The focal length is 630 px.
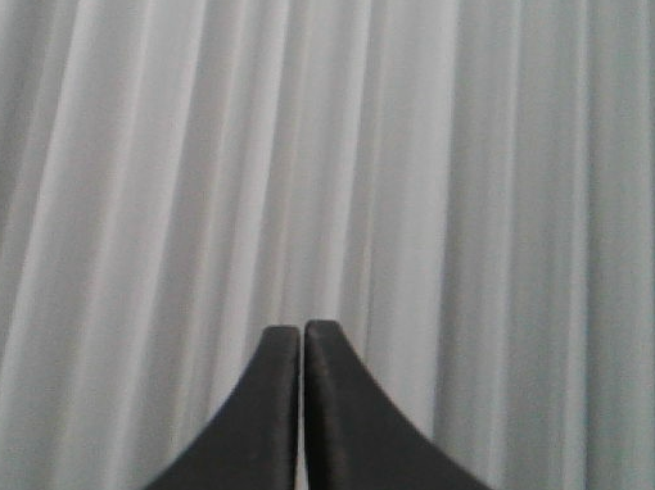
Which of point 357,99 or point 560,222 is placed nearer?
point 357,99

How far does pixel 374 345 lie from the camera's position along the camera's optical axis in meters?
0.94

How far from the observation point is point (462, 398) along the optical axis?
107.4 cm

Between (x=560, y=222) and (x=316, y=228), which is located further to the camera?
(x=560, y=222)

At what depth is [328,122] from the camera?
106.0 cm

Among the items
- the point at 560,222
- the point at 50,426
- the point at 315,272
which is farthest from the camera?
the point at 560,222

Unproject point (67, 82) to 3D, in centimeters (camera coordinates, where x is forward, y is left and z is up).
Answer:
(95.8, 40.1, 25.1)

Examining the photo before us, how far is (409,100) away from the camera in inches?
43.03

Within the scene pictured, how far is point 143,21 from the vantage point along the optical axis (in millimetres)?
989

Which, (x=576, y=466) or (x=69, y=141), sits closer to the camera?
(x=69, y=141)

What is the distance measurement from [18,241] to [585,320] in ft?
3.06

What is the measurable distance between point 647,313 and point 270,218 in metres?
0.68

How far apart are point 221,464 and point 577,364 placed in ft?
3.69

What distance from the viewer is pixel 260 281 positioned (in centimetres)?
100.3

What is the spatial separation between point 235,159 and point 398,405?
55.9 centimetres

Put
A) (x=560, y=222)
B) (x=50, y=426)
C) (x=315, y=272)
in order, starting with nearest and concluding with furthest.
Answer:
(x=50, y=426), (x=315, y=272), (x=560, y=222)

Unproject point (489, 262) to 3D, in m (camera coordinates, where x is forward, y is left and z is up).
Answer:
(1.088, -0.271, -0.028)

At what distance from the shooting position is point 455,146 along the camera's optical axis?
111.3 centimetres

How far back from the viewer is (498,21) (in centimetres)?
111.6

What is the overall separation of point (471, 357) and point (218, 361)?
41.4 centimetres

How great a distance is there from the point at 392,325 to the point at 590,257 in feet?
1.28

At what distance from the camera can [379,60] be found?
1060 mm

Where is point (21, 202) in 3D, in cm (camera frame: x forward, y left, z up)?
(98.2, 48.0, 6.7)
